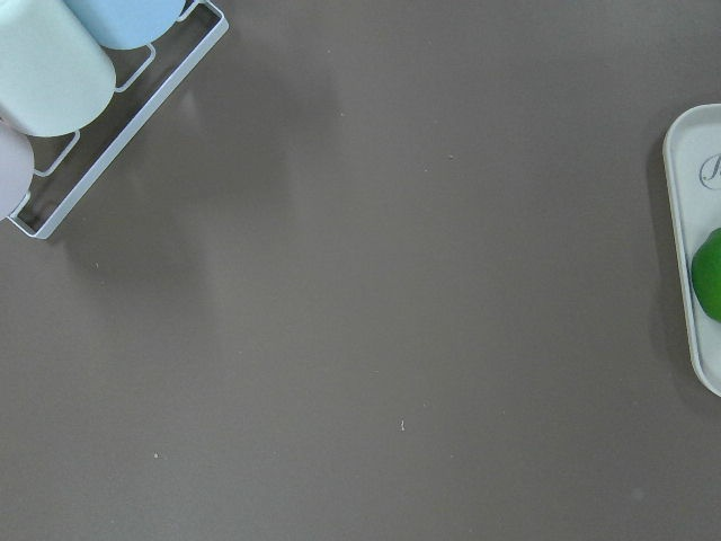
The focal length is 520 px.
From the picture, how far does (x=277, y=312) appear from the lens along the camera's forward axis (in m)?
0.400

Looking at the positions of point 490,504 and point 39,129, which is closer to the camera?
point 39,129

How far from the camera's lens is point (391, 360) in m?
0.395

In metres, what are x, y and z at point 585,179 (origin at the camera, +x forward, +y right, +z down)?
(0.400, 0.171, -0.072)

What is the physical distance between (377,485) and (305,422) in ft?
0.232

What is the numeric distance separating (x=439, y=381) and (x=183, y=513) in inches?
8.49

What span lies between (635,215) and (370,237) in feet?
0.663

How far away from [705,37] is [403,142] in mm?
249

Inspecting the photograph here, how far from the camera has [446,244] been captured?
0.400 metres

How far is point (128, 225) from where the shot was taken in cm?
40.8

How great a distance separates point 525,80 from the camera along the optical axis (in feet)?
1.335

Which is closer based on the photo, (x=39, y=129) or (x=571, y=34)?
(x=39, y=129)

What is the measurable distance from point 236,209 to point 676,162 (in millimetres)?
338

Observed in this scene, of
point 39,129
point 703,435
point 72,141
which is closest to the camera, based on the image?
point 39,129

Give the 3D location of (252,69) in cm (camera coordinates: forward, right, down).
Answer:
(41.4, -8.5, -16.1)

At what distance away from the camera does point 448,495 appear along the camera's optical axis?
0.386 metres

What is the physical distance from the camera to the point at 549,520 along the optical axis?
1.257 feet

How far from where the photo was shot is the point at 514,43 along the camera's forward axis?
1.343ft

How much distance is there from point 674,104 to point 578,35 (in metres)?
0.091

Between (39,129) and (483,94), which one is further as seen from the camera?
(483,94)

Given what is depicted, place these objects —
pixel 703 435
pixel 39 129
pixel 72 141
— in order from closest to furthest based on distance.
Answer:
pixel 39 129 → pixel 703 435 → pixel 72 141

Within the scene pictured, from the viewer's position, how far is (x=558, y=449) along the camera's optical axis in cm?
38.7

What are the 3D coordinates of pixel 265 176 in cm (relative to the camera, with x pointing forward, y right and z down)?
(40.8, -7.4, -7.6)
